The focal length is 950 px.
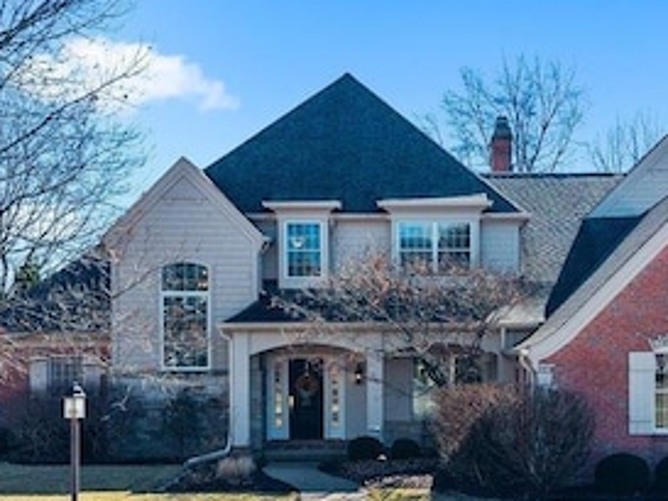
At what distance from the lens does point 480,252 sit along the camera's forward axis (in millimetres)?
23838

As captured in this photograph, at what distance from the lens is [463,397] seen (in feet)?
54.4

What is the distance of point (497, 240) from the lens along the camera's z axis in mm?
24105

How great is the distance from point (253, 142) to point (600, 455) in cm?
1385

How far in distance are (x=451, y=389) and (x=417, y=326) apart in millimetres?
3320

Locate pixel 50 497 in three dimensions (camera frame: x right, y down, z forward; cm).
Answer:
(-500, 442, 1707)

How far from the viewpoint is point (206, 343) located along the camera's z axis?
2373cm

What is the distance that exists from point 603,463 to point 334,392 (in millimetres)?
9160

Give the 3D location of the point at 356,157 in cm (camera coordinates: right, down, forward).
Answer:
(64, -243, 2580)

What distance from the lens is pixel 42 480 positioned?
64.3 feet

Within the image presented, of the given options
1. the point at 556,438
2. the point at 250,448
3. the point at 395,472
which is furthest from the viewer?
the point at 250,448

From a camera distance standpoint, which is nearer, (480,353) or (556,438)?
(556,438)

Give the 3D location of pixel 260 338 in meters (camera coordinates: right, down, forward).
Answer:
(-1.68, 2.10, 22.45)

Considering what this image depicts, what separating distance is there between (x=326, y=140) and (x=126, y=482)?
11.3 metres

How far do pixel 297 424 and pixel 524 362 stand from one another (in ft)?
26.6

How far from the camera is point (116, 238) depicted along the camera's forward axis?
23.7 m

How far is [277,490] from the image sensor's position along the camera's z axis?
17.4 m

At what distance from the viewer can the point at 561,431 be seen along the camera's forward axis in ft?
50.3

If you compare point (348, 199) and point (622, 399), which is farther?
point (348, 199)

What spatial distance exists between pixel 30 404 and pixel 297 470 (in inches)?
289

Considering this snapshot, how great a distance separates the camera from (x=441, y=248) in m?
23.8

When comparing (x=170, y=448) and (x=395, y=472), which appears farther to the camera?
(x=170, y=448)

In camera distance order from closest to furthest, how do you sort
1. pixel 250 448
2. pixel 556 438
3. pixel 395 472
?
pixel 556 438 → pixel 395 472 → pixel 250 448
